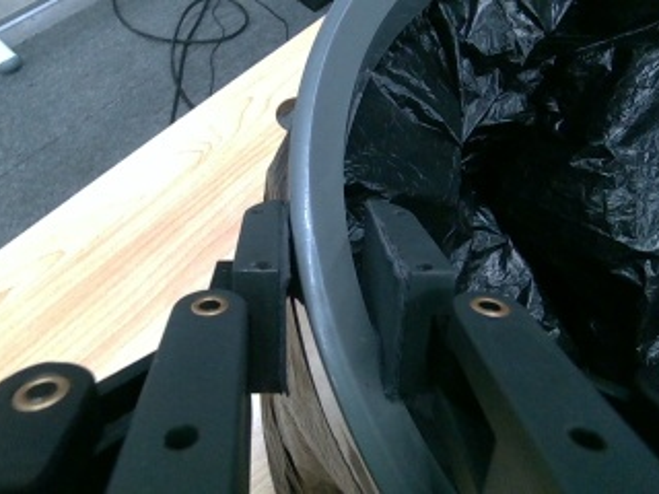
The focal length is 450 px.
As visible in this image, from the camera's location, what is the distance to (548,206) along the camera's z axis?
0.202 metres

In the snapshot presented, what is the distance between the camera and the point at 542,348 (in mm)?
68

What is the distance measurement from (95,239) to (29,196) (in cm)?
90.4

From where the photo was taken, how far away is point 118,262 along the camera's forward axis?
37.1 cm

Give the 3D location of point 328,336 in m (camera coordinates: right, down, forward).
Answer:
(0.000, 0.017, 0.087)

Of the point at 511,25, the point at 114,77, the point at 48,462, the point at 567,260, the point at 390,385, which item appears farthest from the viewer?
the point at 114,77

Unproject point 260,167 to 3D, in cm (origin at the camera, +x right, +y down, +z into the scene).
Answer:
(-6.7, -7.6, 42.7)

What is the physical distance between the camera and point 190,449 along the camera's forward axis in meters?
0.049

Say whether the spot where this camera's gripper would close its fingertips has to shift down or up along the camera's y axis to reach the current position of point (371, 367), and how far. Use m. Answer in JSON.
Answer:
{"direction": "down", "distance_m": 0.021}

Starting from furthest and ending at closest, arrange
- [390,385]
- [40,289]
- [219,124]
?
1. [219,124]
2. [40,289]
3. [390,385]

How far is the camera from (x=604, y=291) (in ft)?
0.646

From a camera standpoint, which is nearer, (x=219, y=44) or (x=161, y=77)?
(x=161, y=77)

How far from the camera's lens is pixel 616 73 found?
188 mm

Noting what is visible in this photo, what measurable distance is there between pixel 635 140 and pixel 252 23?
147.6cm

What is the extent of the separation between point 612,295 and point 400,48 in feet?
0.455

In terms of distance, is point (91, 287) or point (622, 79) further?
point (91, 287)

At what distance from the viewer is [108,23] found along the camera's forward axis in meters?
1.380

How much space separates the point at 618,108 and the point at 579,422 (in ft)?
0.577

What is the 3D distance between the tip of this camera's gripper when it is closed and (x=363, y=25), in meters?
0.059

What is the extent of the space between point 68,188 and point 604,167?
3.958 feet

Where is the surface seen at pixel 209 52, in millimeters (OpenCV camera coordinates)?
(-375, -605, 1359)

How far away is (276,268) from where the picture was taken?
0.263 feet

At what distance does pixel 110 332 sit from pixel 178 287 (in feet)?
0.208

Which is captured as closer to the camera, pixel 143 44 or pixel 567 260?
pixel 567 260

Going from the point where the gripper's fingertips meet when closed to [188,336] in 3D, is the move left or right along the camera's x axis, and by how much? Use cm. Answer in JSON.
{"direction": "left", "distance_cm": 2.3}

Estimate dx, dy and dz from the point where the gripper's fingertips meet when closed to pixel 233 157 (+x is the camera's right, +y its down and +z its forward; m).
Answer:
(-0.095, -0.089, 0.319)

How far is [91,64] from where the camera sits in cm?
129.7
